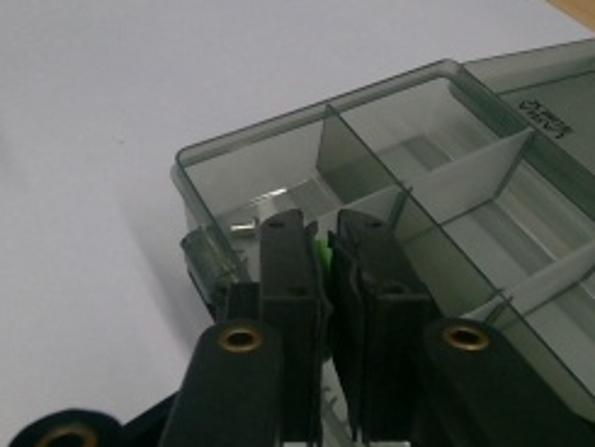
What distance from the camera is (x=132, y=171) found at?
230 mm

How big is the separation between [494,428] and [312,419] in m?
0.030

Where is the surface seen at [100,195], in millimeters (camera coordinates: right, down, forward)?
(-84, -12, 221)

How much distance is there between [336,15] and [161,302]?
0.697ft

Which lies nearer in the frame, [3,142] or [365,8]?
[3,142]

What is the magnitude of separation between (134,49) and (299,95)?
95 millimetres

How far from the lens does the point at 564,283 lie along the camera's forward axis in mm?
197

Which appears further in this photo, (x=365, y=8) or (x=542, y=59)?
(x=365, y=8)

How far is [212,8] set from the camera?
0.313 m

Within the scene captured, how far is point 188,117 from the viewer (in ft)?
0.833

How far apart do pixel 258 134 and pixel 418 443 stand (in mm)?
141

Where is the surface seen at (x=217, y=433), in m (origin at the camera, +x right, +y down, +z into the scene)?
(-0.008, 0.021, 0.054)

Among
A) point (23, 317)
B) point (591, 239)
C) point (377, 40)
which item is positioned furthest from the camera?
point (377, 40)

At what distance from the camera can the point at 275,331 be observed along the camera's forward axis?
7.2cm

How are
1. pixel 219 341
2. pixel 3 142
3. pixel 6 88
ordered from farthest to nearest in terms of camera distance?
pixel 6 88 → pixel 3 142 → pixel 219 341

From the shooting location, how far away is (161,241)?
0.687 ft

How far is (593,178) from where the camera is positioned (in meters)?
0.192

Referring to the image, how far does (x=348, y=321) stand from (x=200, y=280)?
0.095 meters

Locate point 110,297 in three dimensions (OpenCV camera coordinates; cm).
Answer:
(-6.9, 2.7, 19.3)

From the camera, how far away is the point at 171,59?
280mm

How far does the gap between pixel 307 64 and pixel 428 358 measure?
0.244 m

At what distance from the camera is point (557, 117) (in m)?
0.256

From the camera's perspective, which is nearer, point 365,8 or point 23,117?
point 23,117
